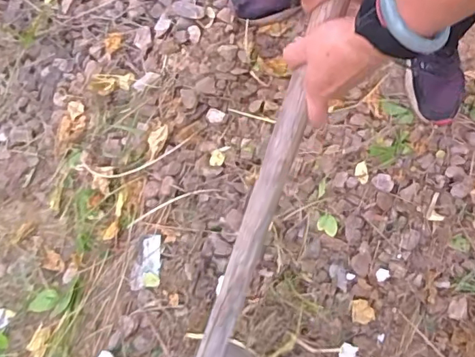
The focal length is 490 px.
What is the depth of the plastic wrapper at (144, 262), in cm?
77.4
